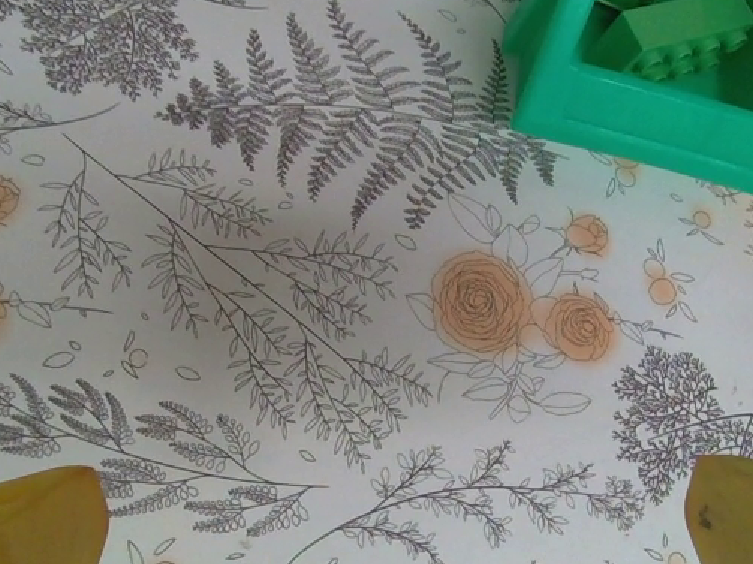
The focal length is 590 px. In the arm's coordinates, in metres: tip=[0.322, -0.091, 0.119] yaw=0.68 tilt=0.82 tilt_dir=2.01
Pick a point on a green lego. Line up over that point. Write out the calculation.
Green lego: pixel (675, 38)
Going straight down, the gripper lands at: (315, 486)
Offset right in the picture ≈ 0.136 m
Offset up in the picture ≈ 0.171 m
Picture right, in the arm's axes = (cos(yaw), sin(yaw)) = (cos(0.68), sin(0.68)) = (0.778, 0.629)
Picture up, in the arm's axes = (-sin(yaw), cos(yaw)) = (-0.629, 0.778)
Move = offset right · picture right + offset up · picture up = 0.136 · (0.778, 0.629) + 0.171 · (-0.629, 0.778) = (-0.002, 0.219) m
Target = tip + move = (0.322, -0.091) + (-0.002, 0.219) = (0.320, 0.128) m
Length of the move = √((-0.002)² + 0.219²) = 0.219 m
Lined up before moving (within 0.02 m)? 0.219 ≥ 0.02, so no
